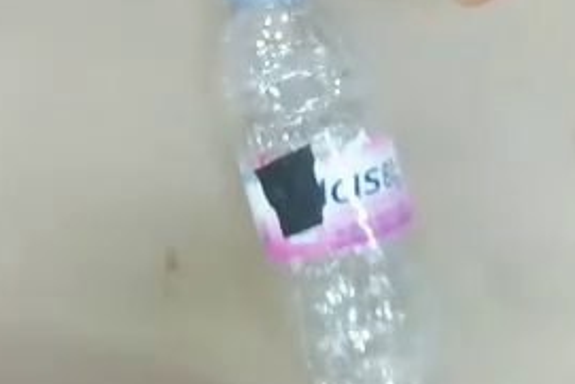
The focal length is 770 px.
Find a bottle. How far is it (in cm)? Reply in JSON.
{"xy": [327, 198], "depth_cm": 24.2}
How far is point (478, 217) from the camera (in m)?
0.305
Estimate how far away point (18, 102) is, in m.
0.272
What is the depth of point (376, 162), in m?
0.246
